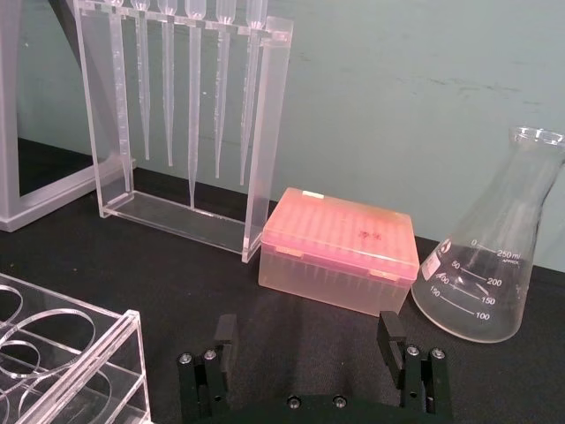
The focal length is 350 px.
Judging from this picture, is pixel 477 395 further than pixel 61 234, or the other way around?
pixel 61 234

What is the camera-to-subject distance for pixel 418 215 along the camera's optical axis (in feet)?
2.224

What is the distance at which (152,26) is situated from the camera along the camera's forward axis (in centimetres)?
64.2

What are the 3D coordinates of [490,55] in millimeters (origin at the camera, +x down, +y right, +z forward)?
(-240, 318, 525)

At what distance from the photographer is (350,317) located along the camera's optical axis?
0.257m

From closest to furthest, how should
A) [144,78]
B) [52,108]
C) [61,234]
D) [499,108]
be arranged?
[144,78]
[61,234]
[499,108]
[52,108]

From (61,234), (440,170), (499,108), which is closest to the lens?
(61,234)

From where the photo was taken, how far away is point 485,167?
23.78 inches

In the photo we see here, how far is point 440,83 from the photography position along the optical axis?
56.1 centimetres

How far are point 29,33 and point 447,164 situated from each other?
86.2 centimetres

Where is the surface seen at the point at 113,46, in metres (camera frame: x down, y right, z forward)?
(-0.130, -0.131, 0.268)

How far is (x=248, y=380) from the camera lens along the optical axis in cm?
20.4

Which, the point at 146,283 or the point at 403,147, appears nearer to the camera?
the point at 146,283

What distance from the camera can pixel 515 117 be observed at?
21.83 inches

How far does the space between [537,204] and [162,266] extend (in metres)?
0.269

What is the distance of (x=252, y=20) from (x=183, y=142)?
54.1 cm

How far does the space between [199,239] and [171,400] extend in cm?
15.1

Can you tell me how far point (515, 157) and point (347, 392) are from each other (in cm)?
17.7

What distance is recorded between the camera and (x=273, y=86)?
243mm

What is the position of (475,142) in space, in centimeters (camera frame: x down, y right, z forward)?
(-12.0, 33.1, 58.9)

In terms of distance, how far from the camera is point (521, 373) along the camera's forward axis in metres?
0.235

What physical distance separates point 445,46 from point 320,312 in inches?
19.29

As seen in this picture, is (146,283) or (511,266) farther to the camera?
(146,283)
